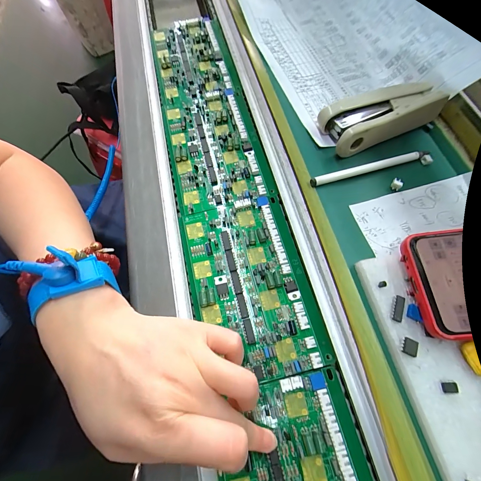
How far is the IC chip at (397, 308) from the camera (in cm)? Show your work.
Edges: (400, 295), (395, 322)
Physical span ≈ 2.0 cm
Span in pixels = sqrt((400 - 395)^2 + (322 - 295)^2) = 27 px
Focal length ≈ 260 px
Depth = focal length * physical span / span in pixels = 260 * 2.0 / 27 = 19.3 cm
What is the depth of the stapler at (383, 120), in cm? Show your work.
Edges: (332, 141), (446, 92)
Physical span ≈ 12.3 cm
Span in pixels = sqrt((446 - 332)^2 + (141 - 92)^2) = 124 px
Depth = focal length * physical span / span in pixels = 260 * 12.3 / 124 = 25.8 cm
